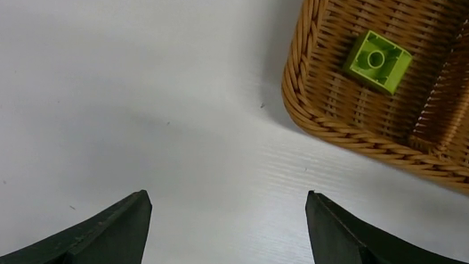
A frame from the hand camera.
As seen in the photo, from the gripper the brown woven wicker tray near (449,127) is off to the right.
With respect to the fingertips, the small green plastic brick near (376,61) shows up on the right side of the frame.
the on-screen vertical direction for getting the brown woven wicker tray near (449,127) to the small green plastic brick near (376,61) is up
